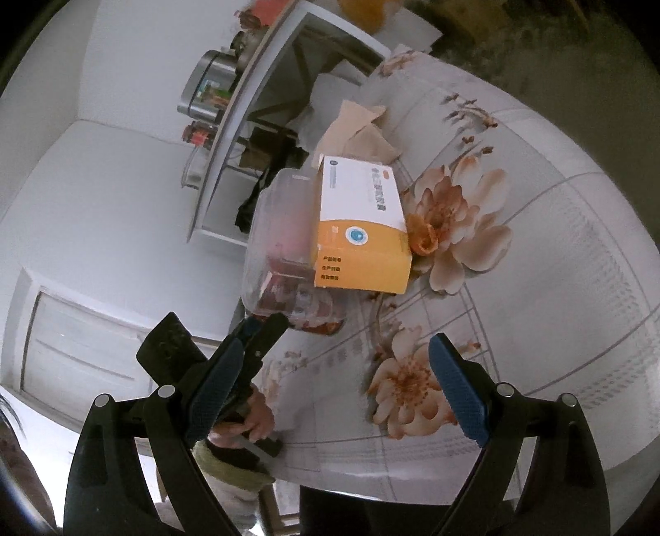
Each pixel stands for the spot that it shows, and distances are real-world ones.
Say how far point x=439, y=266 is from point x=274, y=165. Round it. 114 centimetres.
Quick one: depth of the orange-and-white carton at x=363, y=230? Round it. 19 centimetres.
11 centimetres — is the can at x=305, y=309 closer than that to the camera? No.
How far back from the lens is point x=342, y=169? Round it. 22 centimetres.
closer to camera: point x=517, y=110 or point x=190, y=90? Point x=517, y=110.
